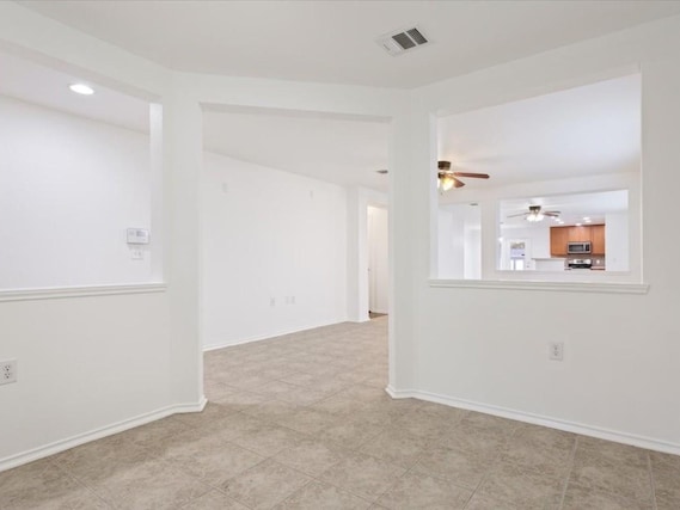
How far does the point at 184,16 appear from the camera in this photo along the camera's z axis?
7.26ft

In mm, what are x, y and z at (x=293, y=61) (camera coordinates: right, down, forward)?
(-332, -1393, 2690)

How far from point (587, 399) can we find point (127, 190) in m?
4.52

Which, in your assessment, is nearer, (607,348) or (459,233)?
(607,348)

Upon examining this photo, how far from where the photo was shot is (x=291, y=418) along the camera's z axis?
261 centimetres

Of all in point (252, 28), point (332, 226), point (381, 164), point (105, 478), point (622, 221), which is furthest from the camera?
point (622, 221)

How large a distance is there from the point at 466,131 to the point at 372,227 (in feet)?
15.0

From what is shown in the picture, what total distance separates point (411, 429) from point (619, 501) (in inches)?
43.9

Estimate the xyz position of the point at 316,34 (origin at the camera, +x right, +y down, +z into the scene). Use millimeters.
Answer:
(-148, -1397, 2357)

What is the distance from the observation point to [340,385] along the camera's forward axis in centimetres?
329

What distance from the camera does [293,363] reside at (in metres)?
4.03

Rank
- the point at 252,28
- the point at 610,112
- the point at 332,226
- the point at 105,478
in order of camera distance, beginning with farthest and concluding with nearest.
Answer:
the point at 332,226, the point at 610,112, the point at 252,28, the point at 105,478

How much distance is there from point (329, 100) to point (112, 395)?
2.64 m

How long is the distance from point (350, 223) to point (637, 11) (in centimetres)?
519

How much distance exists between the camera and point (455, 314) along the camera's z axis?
2.85m

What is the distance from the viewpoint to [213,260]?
482 centimetres

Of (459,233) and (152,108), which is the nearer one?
(152,108)

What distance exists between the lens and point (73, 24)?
90.7 inches

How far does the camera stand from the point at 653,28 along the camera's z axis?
211 centimetres

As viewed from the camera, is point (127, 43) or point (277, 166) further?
point (277, 166)

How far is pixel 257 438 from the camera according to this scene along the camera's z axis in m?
2.32

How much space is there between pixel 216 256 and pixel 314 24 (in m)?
3.29

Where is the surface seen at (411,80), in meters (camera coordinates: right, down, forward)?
(0.57, -1.38, 2.93)
